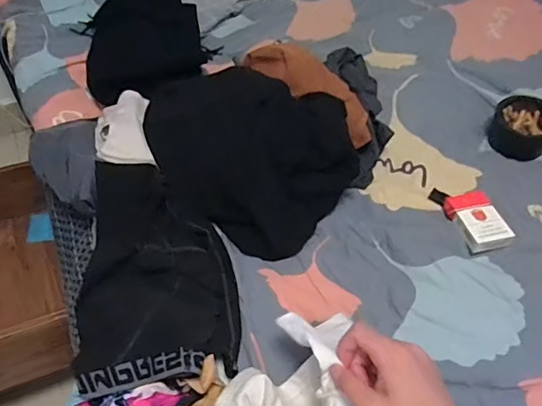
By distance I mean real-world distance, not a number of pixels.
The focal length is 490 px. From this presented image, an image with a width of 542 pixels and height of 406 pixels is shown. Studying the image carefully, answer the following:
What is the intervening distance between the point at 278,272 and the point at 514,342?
31.1 centimetres

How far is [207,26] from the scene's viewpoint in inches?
41.33

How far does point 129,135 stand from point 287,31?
49.7cm

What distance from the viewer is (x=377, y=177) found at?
811 mm

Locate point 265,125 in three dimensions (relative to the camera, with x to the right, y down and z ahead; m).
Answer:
(-0.009, -0.112, 0.710)

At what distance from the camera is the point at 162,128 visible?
29.96 inches

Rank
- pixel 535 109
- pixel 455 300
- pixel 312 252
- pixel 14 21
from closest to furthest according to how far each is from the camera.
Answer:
pixel 455 300, pixel 312 252, pixel 535 109, pixel 14 21

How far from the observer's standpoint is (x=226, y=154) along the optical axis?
0.714 metres

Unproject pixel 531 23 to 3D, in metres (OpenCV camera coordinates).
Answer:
(0.549, -0.380, 1.054)

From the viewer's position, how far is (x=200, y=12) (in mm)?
1049

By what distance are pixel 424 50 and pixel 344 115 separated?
0.403 meters

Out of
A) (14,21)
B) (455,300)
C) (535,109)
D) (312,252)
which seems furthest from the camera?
(14,21)

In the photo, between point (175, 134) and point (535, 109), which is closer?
point (175, 134)

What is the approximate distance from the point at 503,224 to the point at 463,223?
0.052m

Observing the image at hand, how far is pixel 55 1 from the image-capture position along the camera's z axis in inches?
42.44

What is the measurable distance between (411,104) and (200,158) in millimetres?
435

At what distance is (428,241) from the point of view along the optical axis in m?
0.728

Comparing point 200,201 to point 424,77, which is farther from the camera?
point 424,77

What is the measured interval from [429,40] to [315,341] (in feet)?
2.571

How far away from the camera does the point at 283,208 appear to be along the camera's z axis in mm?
706

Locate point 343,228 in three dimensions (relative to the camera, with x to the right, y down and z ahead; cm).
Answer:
(11.0, 3.8, 75.2)

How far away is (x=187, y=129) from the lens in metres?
0.739

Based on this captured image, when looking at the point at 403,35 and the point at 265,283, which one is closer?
the point at 265,283
